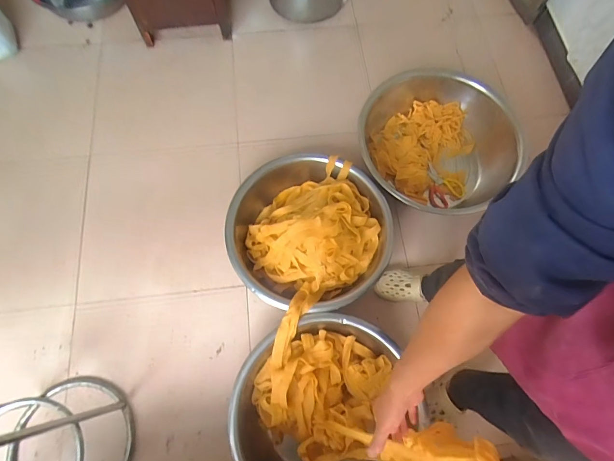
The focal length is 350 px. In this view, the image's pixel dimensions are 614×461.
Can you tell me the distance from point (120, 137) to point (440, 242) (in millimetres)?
1386

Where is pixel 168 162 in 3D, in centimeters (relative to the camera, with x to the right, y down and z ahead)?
(-62.0, -30.5, 157.7)

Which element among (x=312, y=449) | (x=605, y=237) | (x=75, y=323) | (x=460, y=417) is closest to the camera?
(x=605, y=237)

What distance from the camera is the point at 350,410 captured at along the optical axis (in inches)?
39.81

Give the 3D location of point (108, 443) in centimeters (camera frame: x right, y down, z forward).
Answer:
(-59.2, 63.6, 105.3)

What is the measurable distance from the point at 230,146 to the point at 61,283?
0.82 metres

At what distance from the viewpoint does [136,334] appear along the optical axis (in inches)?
47.83

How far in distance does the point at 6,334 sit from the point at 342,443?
1.13 metres

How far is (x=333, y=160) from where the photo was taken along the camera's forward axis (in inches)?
50.07

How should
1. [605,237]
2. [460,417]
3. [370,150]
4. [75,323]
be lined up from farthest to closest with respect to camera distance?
[370,150] > [75,323] > [460,417] > [605,237]

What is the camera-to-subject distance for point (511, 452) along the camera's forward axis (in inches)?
42.61

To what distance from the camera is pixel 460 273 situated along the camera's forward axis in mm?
414

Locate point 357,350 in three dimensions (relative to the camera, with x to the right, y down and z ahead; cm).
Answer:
(16.3, 38.4, 113.0)

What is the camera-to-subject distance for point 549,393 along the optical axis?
0.56m

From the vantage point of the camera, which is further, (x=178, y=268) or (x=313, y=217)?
(x=178, y=268)

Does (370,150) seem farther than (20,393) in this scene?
Yes

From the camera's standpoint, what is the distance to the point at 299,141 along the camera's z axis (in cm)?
148.9

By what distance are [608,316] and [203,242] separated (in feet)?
3.96

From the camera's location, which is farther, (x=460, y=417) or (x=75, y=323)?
(x=75, y=323)

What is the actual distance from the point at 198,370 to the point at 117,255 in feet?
1.73

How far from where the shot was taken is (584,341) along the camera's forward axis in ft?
1.54

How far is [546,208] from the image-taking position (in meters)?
0.28

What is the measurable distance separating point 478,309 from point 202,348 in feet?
3.34
